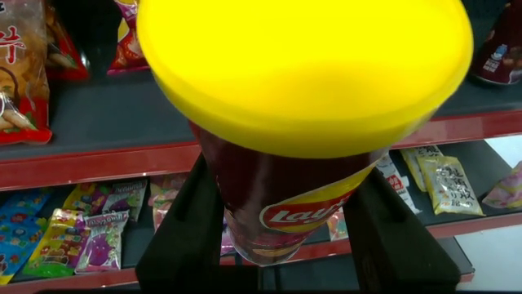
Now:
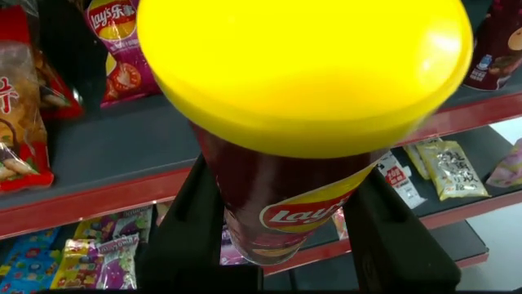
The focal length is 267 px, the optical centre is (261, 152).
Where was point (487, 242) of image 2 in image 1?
[474, 262]
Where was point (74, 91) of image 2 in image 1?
[82, 55]
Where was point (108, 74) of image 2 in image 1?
[119, 41]
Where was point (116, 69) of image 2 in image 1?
[128, 35]
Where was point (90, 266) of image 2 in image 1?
[75, 238]
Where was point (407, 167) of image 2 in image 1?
[405, 177]
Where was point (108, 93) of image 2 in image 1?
[116, 60]
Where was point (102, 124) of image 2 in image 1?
[107, 90]
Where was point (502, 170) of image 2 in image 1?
[500, 191]
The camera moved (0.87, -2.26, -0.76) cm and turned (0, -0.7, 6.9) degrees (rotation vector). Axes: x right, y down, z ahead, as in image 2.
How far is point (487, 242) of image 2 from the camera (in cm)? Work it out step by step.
In image 1: (474, 262)
Lens distortion: small
Corrected for the turn = (474, 262) rotated by (0, 0.7, -6.9) degrees = (491, 236)
Shift in y = 236 - 242 = -6 px, too small to triangulate
Depth ~ 106.6 cm
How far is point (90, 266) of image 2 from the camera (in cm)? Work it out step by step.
In image 1: (75, 238)
Lens distortion: small
Corrected for the turn = (75, 238) rotated by (0, 0.7, -6.9) degrees = (91, 259)
Shift in y = 259 - 266 = -7 px, too small to triangulate
Depth ~ 67.8 cm
